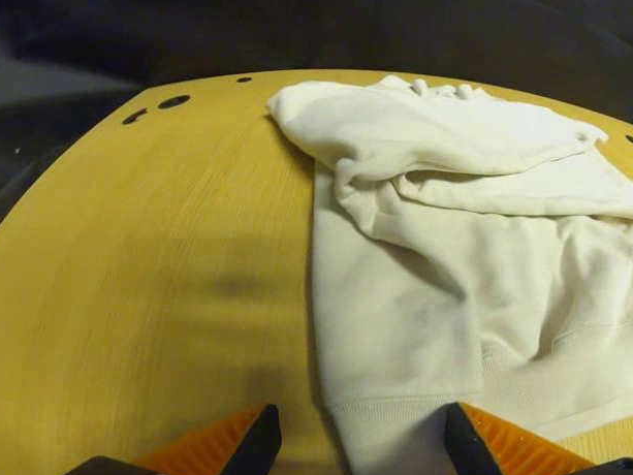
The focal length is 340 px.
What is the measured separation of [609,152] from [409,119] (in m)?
0.363

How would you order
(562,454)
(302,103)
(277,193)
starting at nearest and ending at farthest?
(562,454) → (277,193) → (302,103)

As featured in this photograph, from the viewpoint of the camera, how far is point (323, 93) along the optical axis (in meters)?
0.345

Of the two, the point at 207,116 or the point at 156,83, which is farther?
the point at 156,83

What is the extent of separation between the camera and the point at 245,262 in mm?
207

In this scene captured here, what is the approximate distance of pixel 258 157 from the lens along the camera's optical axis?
0.305 metres

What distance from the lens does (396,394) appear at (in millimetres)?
131

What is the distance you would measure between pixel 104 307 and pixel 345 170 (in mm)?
193

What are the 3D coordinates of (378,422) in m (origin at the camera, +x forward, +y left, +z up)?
(0.123, -0.025, -0.093)

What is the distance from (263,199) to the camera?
0.254 meters

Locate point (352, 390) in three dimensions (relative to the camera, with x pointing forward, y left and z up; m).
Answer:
(0.135, -0.015, -0.079)

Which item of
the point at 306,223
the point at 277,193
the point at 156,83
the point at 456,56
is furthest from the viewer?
the point at 156,83

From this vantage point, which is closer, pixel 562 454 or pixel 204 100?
pixel 562 454

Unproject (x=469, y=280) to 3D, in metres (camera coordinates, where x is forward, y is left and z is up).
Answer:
(0.172, -0.087, -0.027)

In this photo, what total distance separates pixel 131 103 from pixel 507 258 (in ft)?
2.208

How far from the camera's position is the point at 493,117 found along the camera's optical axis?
1.110 ft

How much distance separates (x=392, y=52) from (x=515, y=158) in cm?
36.1

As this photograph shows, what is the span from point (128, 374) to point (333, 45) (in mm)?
577

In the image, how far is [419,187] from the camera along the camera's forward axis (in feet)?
0.756

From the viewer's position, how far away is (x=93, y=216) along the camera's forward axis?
27.0cm

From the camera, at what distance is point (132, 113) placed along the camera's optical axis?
18.87 inches

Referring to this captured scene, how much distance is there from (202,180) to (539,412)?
1.027ft

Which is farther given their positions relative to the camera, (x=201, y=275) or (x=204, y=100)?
(x=204, y=100)
